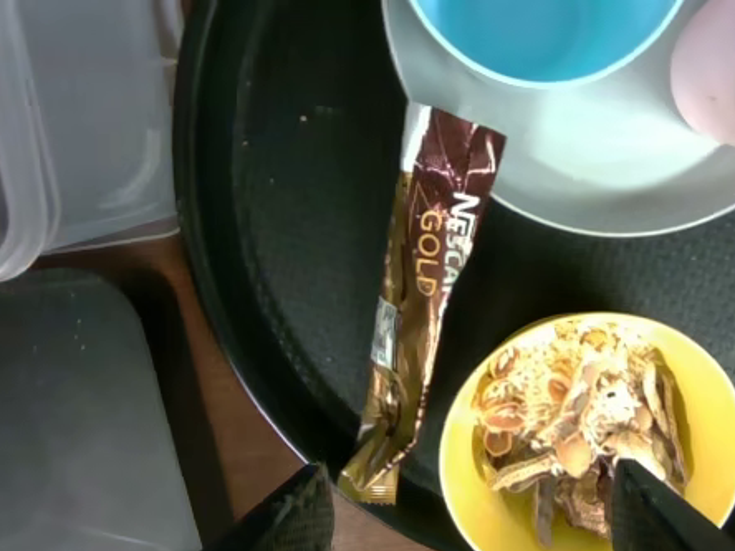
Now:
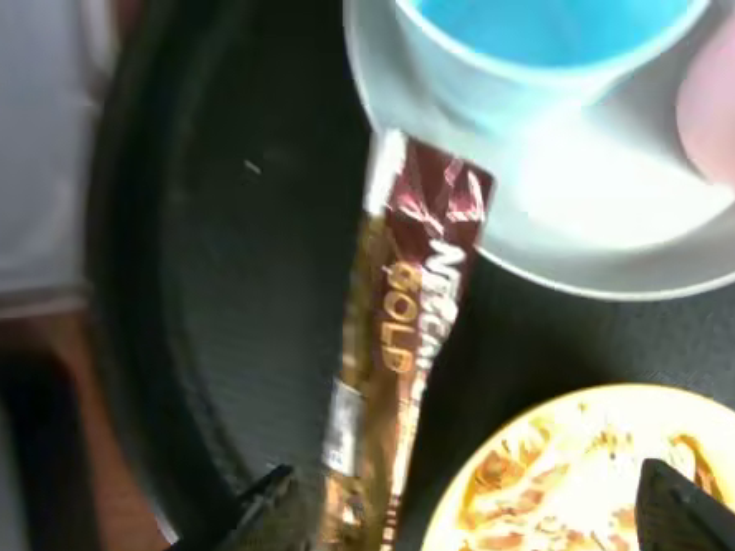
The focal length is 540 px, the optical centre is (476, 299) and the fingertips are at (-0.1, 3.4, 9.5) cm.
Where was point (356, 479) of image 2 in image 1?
[395, 371]
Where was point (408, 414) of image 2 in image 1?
[434, 327]
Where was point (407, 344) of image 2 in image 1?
[433, 274]
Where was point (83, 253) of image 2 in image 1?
[173, 193]
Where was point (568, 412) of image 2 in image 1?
[562, 328]
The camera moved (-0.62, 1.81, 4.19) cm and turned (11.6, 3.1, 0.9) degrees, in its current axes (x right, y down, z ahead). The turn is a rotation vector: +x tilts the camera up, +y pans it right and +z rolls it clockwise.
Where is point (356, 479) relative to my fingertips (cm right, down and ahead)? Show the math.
Match in image 1: (395, 371)
Lens distortion: small, but the shift is too small to rely on once the turn is undone
Depth by eye ≈ 16.4 cm
Right of the camera = (x − centre x) × depth / focal length = (356 − 476) × 16.4 / 540 = -3.6 cm
Down from the camera = (y − centre y) × depth / focal length = (479 − 299) × 16.4 / 540 = 5.5 cm
From the fingertips = (right, down, depth) − fingertips = (-3.6, 5.5, 16.4) − (-0.1, 3.4, 9.5) = (-3.5, 2.1, 6.9) cm
Between the fingers? no
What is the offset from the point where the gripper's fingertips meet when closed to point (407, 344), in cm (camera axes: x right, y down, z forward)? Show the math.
Match in image 1: (433, 274)
Lens distortion: small
Corrected for the turn = (433, 274) rotated by (-11.6, -3.1, -0.9) degrees = (403, 385)
Disparity in y = 385 − 344 = 41 px
Pixels from centre = 385 − 299 = 86 px
Depth = (focal length × move down − pixels from centre × move ahead) / disparity = (540 × 1.81 − 86 × 4.19) / 41 = (977.4 − 360.34) / 41 = 617.06 / 41 = 15.1 cm
Right of the camera = (x − centre x) × depth / focal length = (407 − 476) × 15.1 / 540 = -1.9 cm
Down from the camera = (y − centre y) × depth / focal length = (344 − 299) × 15.1 / 540 = 1.3 cm
From the fingertips = (right, down, depth) − fingertips = (-1.9, 1.3, 15.1) − (-0.1, 3.4, 9.5) = (-1.8, -2.1, 5.6) cm
Between the fingers? no
